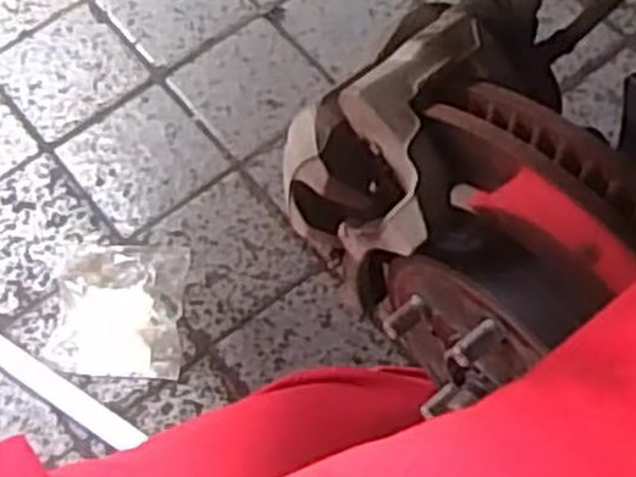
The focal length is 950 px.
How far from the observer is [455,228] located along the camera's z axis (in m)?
0.446

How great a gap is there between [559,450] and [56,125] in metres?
0.937

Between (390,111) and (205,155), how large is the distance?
65.7 cm

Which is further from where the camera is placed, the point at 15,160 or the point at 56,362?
the point at 15,160

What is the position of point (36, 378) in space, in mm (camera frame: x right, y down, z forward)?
(-274, 137, 918)

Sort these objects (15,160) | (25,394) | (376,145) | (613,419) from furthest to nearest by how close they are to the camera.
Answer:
(15,160)
(25,394)
(376,145)
(613,419)

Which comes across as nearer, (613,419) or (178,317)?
(613,419)

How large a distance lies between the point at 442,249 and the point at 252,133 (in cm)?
63.8

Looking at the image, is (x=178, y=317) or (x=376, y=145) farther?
(x=178, y=317)

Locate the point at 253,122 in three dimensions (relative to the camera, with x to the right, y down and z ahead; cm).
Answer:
(-7.3, -13.0, 106.5)

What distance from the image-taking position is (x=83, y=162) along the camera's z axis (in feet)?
3.376

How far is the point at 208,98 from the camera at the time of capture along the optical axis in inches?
42.50

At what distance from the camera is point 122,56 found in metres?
1.099

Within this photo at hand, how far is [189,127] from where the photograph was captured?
106.2 cm

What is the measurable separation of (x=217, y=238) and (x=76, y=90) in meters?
0.249

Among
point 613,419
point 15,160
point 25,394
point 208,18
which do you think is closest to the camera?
point 613,419

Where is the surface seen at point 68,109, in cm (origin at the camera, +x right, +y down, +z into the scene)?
(-27.9, -14.5, 106.0)

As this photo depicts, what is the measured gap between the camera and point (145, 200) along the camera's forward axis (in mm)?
1018

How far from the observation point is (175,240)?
0.992 m

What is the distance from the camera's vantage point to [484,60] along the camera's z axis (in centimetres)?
41.9

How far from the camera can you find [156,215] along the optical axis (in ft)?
3.315

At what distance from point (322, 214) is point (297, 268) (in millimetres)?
481

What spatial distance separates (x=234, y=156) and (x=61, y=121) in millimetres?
198
